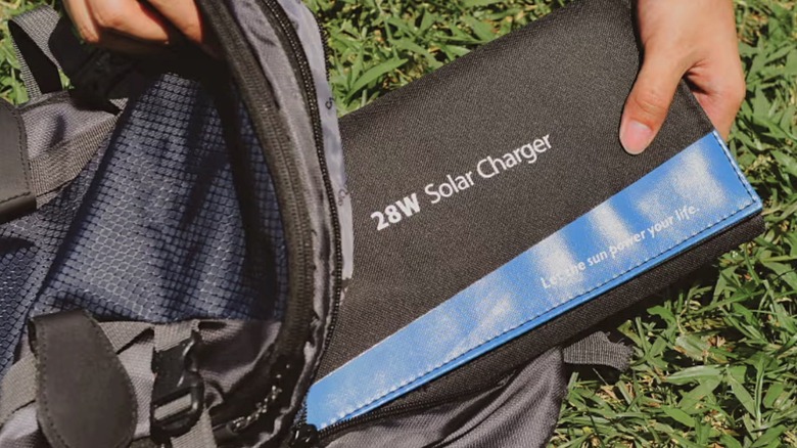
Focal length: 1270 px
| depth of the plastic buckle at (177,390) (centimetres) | 67.5 |
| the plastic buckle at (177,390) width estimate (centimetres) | 2.7 |
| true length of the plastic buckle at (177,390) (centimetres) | 5.7 |
